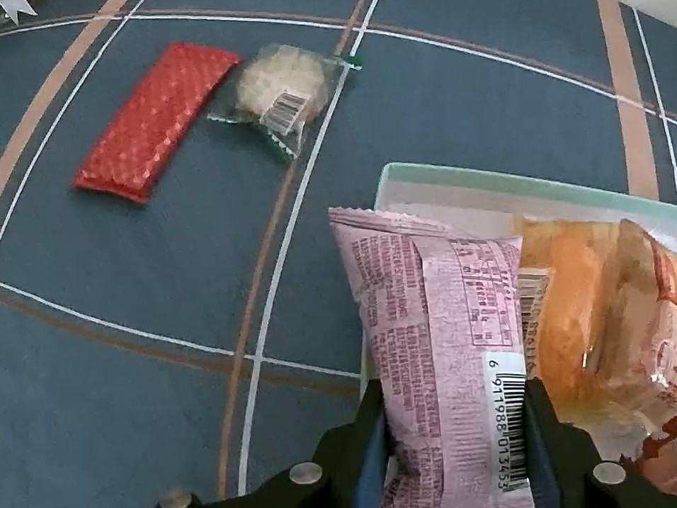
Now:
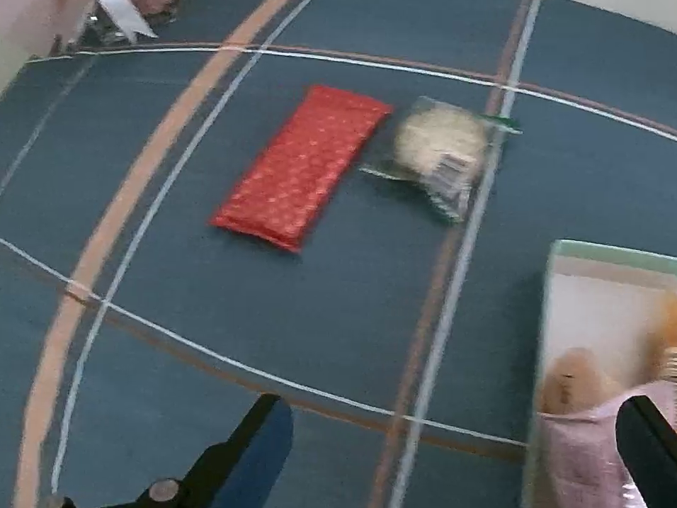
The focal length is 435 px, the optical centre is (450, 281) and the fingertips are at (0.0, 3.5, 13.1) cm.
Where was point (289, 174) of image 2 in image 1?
[141, 129]
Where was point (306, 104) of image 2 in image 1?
[163, 61]
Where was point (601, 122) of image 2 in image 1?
[456, 57]
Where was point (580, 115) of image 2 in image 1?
[433, 51]
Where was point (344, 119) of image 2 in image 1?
[194, 71]
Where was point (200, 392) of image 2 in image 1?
[70, 355]
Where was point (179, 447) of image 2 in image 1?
[55, 415]
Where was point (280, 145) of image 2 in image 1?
[135, 103]
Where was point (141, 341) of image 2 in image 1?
[19, 312]
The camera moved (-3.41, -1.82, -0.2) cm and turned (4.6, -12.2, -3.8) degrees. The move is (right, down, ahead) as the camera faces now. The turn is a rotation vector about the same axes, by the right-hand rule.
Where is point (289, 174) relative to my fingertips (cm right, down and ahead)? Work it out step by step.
Same point in image 1: (141, 129)
Lens distortion: too large to triangulate
Estimated depth ≈ 22.9 cm
Right of the camera ≈ -9.1 cm
Down from the camera ≈ -6.1 cm
Offset = (right, down, depth) - fingertips = (-9.1, -6.1, 22.9) - (0.0, 3.5, 13.1) = (-9.1, -9.6, 9.8) cm
Between the fingers? no
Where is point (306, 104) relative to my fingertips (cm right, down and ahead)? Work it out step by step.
Same point in image 1: (163, 61)
Lens distortion: too large to triangulate
Estimated depth ≈ 25.5 cm
Right of the camera ≈ -9.4 cm
Down from the camera ≈ -11.5 cm
Offset = (right, down, depth) - fingertips = (-9.4, -11.5, 25.5) - (0.0, 3.5, 13.1) = (-9.4, -15.0, 12.4) cm
Between the fingers? no
